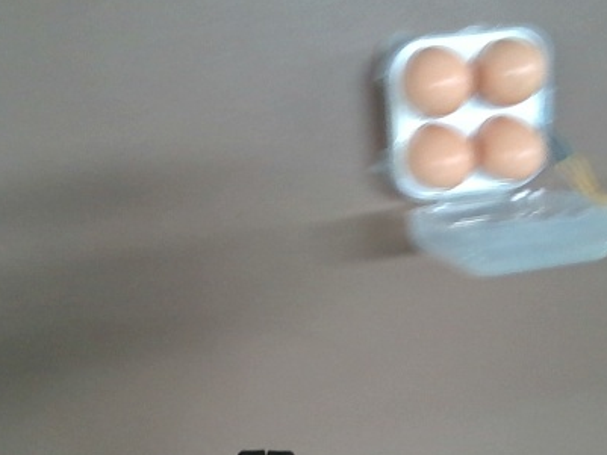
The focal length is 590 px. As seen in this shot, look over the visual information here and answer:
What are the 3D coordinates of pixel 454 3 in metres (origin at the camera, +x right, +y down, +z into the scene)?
(0.097, -0.143, 0.384)

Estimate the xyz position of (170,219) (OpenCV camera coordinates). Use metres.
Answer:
(-0.088, -0.005, 0.391)

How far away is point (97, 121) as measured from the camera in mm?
367

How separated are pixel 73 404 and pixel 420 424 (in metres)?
0.268

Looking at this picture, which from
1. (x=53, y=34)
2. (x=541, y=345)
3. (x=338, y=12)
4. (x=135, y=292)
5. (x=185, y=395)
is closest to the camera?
(x=53, y=34)

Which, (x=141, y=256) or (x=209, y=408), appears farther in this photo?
(x=209, y=408)

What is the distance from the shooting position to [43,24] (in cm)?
34.8

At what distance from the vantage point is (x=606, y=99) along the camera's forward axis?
0.418 meters

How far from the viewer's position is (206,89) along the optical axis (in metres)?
0.373

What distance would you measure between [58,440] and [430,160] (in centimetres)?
32.9

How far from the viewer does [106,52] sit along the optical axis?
358mm

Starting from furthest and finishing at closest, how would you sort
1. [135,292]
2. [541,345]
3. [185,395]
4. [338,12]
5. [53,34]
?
[541,345]
[185,395]
[135,292]
[338,12]
[53,34]

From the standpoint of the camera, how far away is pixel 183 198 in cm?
38.9

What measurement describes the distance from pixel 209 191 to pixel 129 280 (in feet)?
0.270

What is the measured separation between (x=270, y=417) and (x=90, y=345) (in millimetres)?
144

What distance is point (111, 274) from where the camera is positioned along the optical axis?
0.393m

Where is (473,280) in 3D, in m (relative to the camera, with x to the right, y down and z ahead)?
(0.127, 0.040, 0.440)

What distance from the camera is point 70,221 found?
1.246 feet

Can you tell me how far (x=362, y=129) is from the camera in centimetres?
39.6

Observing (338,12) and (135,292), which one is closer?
(338,12)

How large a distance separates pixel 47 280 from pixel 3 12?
165mm

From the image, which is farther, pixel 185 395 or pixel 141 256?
pixel 185 395

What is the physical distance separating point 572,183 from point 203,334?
291 millimetres
